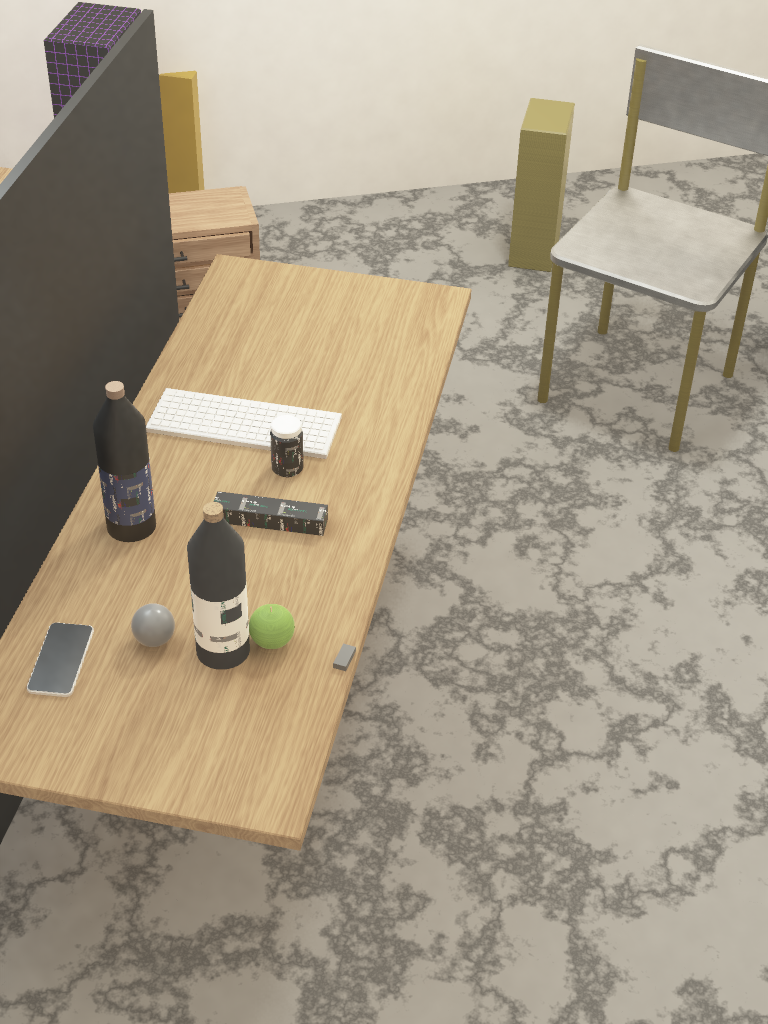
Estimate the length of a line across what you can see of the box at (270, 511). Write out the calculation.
Actual size ≈ 5.4 cm
Edges: (268, 528), (272, 498)
Apparent size = √((272 - 268)² + (528 - 498)²) = 30 px
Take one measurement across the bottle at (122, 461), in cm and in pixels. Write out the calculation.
Actual size ≈ 8.6 cm
Edges: (98, 464), (148, 458)
Apparent size = √((148 - 98)² + (464 - 458)²) = 50 px
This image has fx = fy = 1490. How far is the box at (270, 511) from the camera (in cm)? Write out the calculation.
Depth = focal length · actual size / apparent size = 1490 · 5.4 / 30 = 268.2 cm
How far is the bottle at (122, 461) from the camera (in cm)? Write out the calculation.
Depth = focal length · actual size / apparent size = 1490 · 8.6 / 50 = 256.3 cm
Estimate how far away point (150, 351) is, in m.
3.344
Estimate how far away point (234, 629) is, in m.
2.372
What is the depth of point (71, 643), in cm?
244.8
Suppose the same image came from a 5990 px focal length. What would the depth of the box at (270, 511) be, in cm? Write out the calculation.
Depth = focal length · actual size / apparent size = 5990 · 5.4 / 30 = 1078.2 cm
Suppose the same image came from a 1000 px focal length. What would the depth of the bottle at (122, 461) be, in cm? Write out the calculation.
Depth = focal length · actual size / apparent size = 1000 · 8.6 / 50 = 172.0 cm
